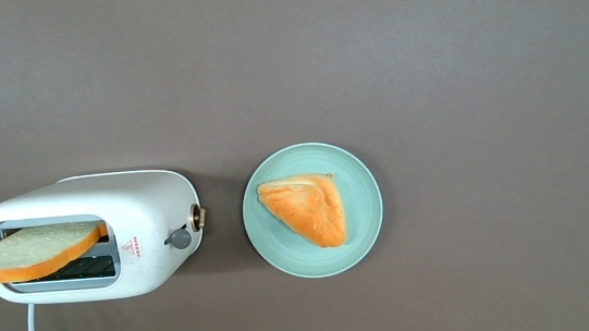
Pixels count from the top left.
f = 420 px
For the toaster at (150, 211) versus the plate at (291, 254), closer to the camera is the toaster.
